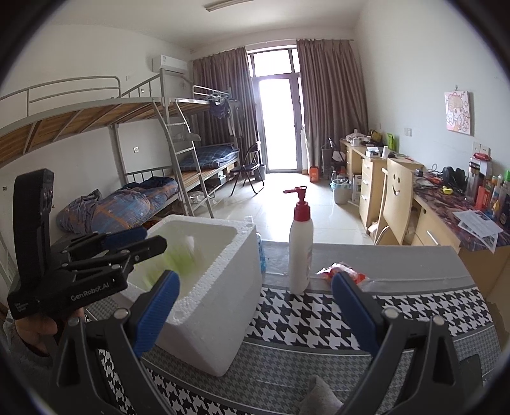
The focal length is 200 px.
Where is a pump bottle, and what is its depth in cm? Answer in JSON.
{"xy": [301, 249], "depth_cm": 30.1}
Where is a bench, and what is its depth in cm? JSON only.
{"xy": [319, 322], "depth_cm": 27.9}
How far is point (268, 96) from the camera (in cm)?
328.6
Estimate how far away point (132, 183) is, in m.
2.043
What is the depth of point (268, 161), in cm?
389.0
